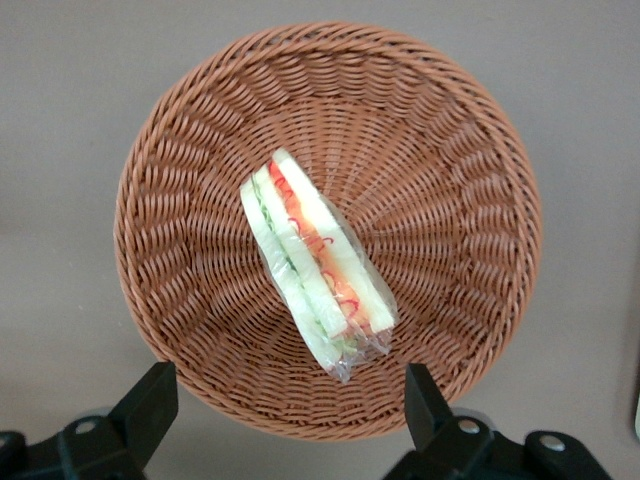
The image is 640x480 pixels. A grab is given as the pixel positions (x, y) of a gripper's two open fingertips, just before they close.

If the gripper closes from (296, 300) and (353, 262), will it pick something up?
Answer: No

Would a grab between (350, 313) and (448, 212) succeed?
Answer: No

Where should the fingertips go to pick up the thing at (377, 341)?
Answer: [[273, 312], [377, 249]]

